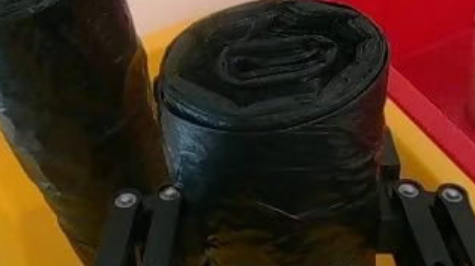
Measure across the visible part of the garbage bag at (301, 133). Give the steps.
True span ≈ 5.2 cm
Endpoints: (165, 140), (386, 129)
Apparent span = √((386 − 165)² + (140 − 129)²) = 221 px
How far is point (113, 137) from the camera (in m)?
0.169
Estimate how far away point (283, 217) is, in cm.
13.8
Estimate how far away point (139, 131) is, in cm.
17.6
